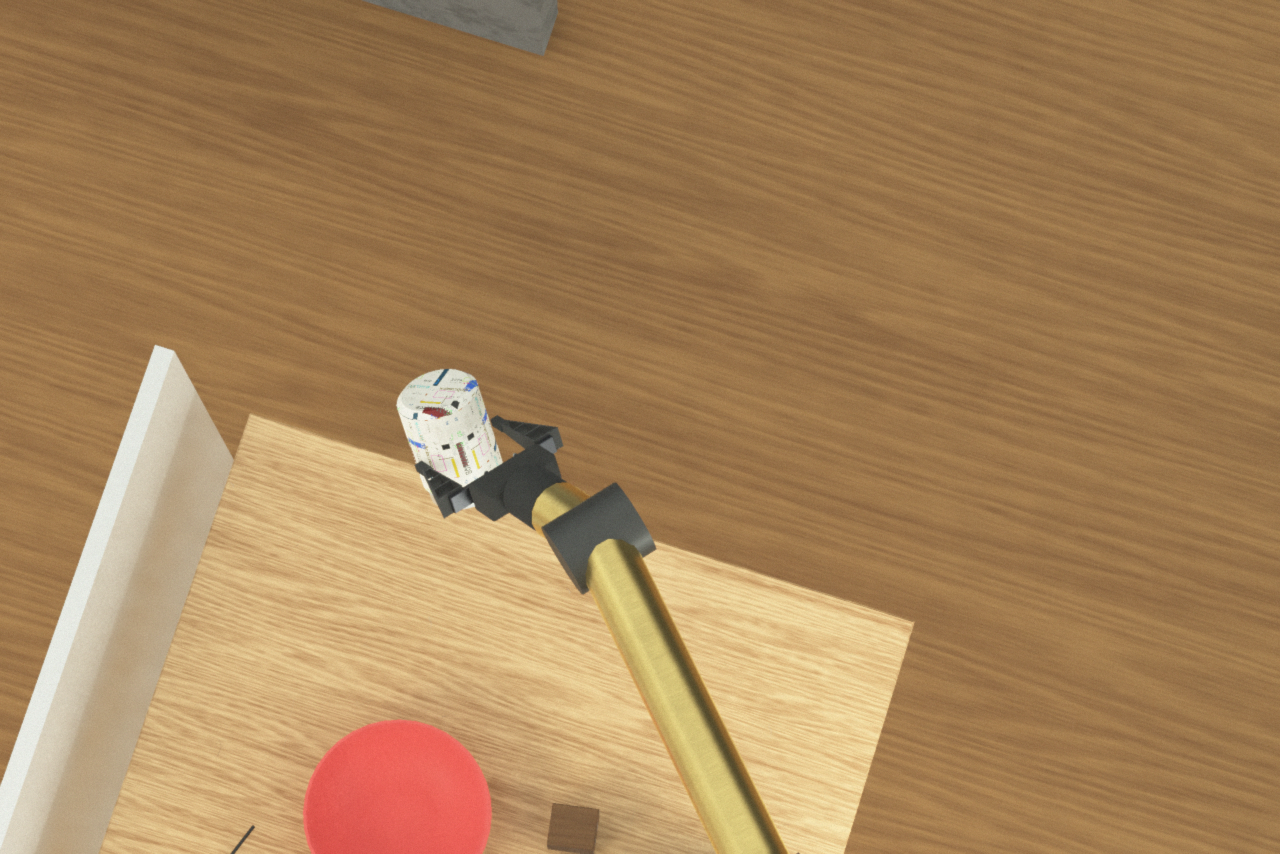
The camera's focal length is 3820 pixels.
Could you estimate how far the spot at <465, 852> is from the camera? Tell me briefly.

Somewhere near 3.81 meters.

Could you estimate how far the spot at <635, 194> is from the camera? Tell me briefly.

Somewhere near 4.93 meters.

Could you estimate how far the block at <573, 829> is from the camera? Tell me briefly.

Somewhere near 3.79 meters.

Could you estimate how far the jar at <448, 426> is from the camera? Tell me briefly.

Somewhere near 3.63 meters.

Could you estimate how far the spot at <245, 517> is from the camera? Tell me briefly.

Somewhere near 3.90 meters.

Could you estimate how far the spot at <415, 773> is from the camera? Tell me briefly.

Somewhere near 3.85 meters.

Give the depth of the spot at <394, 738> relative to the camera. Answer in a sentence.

The spot at <394, 738> sits about 3.83 meters away.

